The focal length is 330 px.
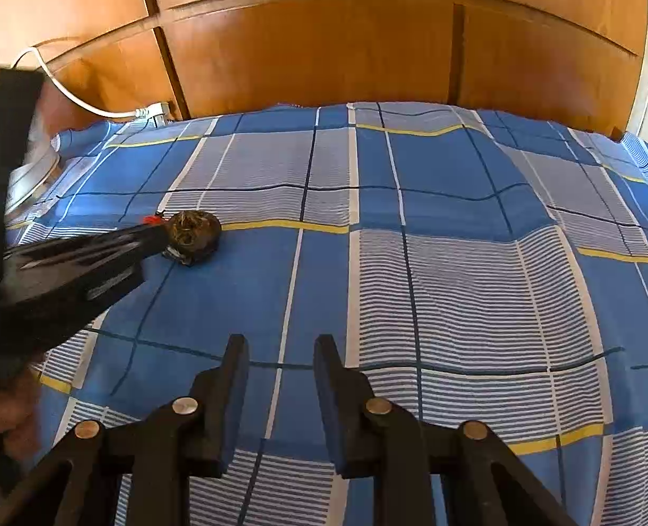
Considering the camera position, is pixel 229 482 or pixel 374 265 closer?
pixel 229 482

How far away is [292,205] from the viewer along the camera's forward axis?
0.262 m

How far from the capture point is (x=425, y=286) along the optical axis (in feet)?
0.676

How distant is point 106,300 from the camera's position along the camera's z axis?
10.1 cm

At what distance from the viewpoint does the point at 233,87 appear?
0.391 m

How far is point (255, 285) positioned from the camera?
0.213 metres

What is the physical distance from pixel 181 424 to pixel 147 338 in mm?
144

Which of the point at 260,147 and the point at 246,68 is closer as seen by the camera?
the point at 260,147

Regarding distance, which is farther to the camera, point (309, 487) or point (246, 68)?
point (246, 68)

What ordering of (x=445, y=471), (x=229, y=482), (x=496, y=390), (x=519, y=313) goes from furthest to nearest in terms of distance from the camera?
(x=519, y=313) > (x=496, y=390) > (x=229, y=482) > (x=445, y=471)

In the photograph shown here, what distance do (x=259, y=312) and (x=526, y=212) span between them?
0.223 metres

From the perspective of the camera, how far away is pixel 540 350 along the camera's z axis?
17.1cm

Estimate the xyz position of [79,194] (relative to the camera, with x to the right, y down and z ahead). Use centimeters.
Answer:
(-27.6, -7.9, 29.0)

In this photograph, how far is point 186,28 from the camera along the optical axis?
0.319 metres

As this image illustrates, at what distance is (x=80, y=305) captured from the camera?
0.089 m

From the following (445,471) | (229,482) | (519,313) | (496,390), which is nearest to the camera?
(445,471)

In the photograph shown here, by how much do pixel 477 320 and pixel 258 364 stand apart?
0.448ft

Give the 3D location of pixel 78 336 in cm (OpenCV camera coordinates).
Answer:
(-17.4, 5.5, 18.2)

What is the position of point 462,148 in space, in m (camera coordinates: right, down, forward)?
(0.145, -0.116, 0.301)

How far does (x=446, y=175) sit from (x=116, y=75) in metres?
0.467

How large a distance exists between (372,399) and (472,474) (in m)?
0.035

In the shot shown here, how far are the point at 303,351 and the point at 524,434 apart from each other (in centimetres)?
14.1

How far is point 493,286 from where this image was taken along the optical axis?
0.206 metres
